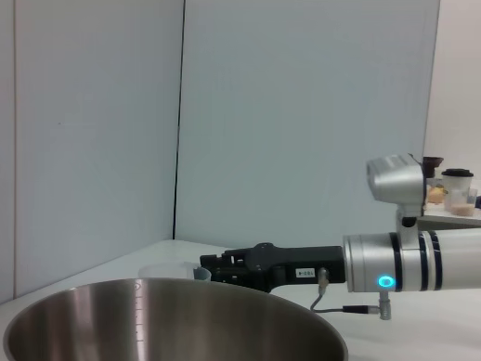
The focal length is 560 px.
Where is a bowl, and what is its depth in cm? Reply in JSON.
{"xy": [175, 345], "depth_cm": 48.1}
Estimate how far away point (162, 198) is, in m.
0.999
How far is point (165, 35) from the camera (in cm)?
96.3
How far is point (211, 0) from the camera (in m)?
1.002
